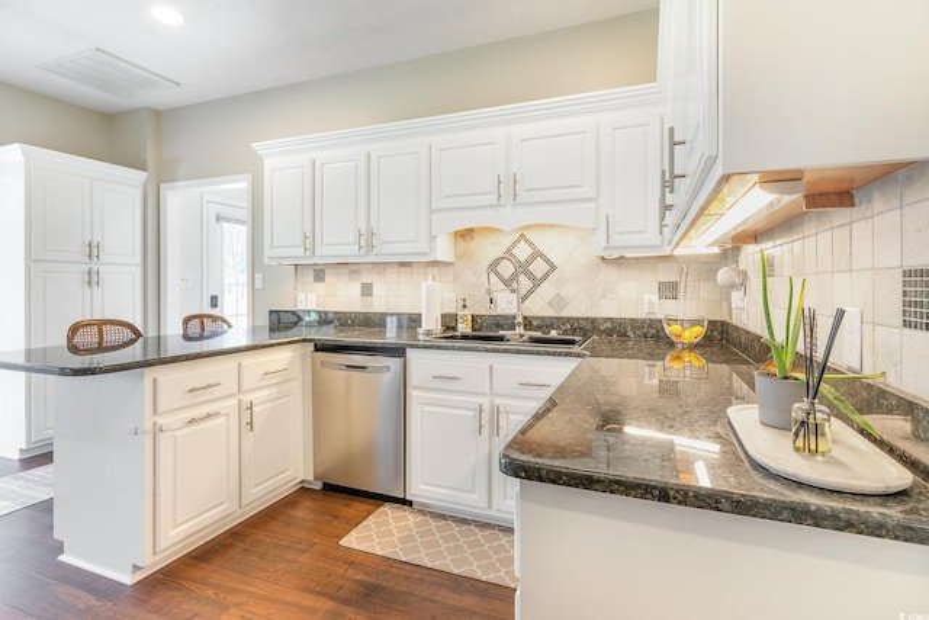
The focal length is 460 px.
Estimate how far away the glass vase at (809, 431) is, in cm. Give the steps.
Endpoints: (812, 401), (812, 455)
Real span ≈ 8.4 cm
Span in the image = 455 − 401 = 54 px
Depth = focal length × real span ÷ span in the image = 460 × 8.4 ÷ 54 = 71.6 cm
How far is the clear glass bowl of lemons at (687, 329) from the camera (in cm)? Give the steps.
Endpoints: (661, 323), (707, 323)
Real span ≈ 22.2 cm
Span in the image = 707 − 661 = 46 px
Depth = focal length × real span ÷ span in the image = 460 × 22.2 ÷ 46 = 222.0 cm
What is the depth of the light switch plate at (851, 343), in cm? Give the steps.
Endpoints: (850, 307), (850, 370)
Real span ≈ 12.8 cm
Span in the image = 370 − 307 = 63 px
Depth = focal length × real span ÷ span in the image = 460 × 12.8 ÷ 63 = 93.5 cm
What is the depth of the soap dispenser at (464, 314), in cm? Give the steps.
Endpoints: (464, 297), (464, 332)
Real span ≈ 21.3 cm
Span in the image = 332 − 297 = 35 px
Depth = focal length × real span ÷ span in the image = 460 × 21.3 ÷ 35 = 279.9 cm
